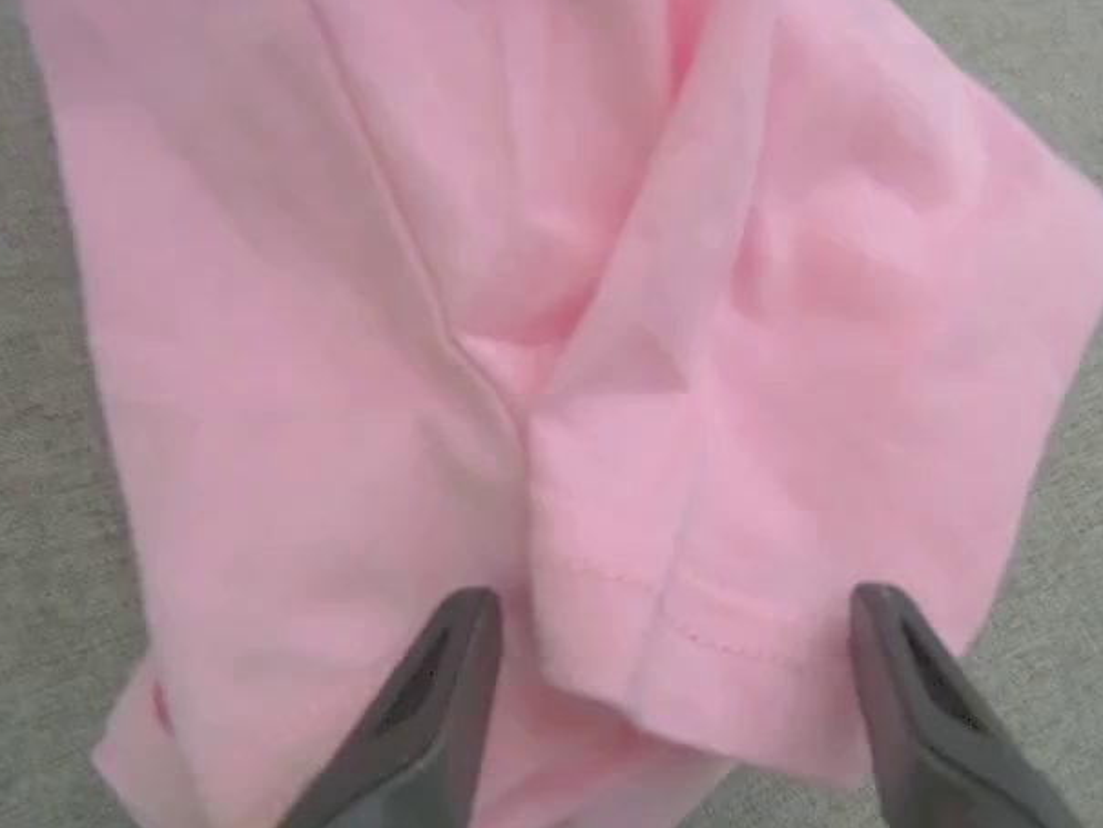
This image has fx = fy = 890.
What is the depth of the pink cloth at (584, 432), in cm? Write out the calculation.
Real size ~ 12.7 cm
Endpoints: (110, 432), (1047, 432)
Size in pixels = 1047 - 110 = 937 px
Distance = focal length * real size / size in pixels = 890 * 12.7 / 937 = 12.1 cm
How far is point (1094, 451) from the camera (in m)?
0.206
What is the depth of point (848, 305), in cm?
12.2
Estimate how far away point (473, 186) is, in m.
0.114
